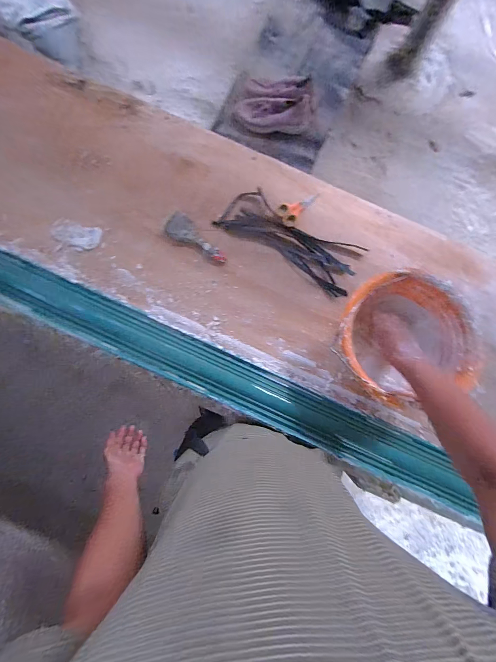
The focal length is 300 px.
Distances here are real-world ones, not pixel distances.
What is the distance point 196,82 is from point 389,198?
45.77 inches

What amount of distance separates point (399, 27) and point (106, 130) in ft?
4.97

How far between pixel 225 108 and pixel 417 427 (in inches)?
43.04

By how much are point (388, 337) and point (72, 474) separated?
6.341 feet

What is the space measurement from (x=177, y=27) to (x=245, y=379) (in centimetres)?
193.0

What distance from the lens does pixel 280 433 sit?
64.3cm

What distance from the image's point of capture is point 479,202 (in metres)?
1.54

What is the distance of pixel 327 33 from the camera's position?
1.07 meters

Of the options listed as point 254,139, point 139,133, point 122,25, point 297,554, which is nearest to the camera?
point 297,554

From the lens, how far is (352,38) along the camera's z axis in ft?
3.52

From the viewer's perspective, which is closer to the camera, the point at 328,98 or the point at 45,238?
the point at 45,238

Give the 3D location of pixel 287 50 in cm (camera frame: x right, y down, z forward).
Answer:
(13.3, -94.9, 102.7)

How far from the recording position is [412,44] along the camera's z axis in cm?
137.4

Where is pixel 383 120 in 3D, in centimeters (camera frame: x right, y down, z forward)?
(69.6, -107.8, 156.0)

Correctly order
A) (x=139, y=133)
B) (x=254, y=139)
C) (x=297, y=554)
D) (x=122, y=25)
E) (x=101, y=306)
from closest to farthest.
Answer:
1. (x=297, y=554)
2. (x=101, y=306)
3. (x=139, y=133)
4. (x=254, y=139)
5. (x=122, y=25)

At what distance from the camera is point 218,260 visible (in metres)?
0.70

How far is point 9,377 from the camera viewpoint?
148.4 cm

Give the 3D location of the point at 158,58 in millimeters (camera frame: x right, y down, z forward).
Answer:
(-458, -1383, 1545)

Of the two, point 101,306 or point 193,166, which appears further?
point 193,166

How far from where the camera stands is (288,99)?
947 millimetres

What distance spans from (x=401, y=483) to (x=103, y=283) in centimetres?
80.2

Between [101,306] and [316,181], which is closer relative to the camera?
[101,306]

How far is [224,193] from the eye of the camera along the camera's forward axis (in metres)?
0.74
